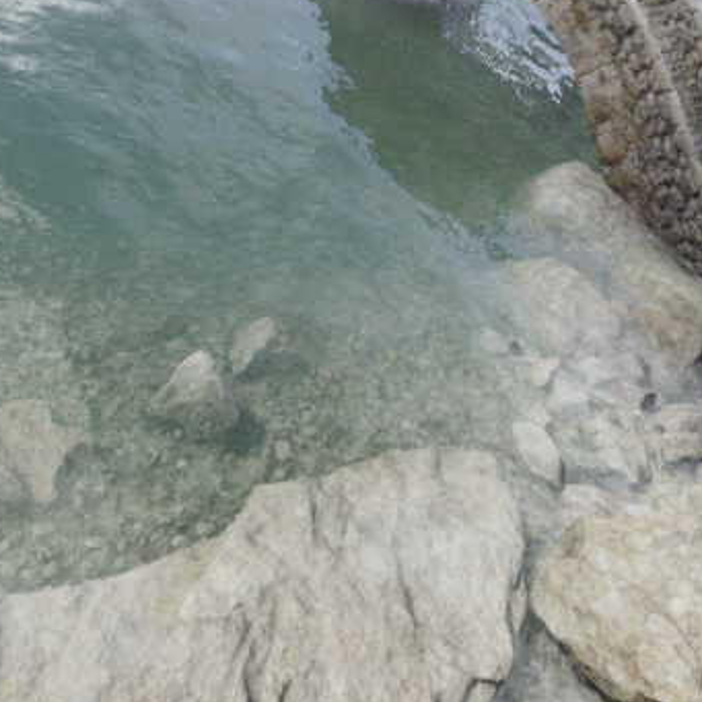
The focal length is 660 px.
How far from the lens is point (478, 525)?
27.2ft

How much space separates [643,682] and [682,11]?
16.0m

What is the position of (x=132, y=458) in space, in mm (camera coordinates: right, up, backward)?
(-2534, -1199, -7712)

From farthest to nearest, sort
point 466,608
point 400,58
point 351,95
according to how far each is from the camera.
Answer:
point 400,58 > point 351,95 > point 466,608

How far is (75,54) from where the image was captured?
39.5 ft

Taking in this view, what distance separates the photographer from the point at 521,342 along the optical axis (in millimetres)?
11633

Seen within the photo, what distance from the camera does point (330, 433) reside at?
888cm

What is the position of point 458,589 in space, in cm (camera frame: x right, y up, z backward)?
(115, -255, -752)

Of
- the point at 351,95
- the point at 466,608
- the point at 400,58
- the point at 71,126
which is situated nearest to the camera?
the point at 466,608

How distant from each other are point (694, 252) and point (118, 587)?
1357 cm

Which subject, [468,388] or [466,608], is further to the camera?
[468,388]

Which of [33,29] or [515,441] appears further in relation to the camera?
[33,29]

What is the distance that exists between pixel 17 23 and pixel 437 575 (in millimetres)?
12091

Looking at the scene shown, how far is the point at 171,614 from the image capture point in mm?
6180

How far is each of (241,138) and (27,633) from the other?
31.5 ft

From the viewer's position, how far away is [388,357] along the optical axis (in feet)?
34.0

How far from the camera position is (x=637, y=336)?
12.3 meters

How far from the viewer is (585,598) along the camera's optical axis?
292 inches

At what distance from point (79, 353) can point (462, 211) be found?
351 inches

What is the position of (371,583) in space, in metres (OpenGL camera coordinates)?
(0.20, -2.37, -7.13)

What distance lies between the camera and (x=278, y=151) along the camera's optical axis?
13014 millimetres

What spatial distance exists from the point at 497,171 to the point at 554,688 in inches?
467

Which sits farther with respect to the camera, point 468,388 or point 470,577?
point 468,388
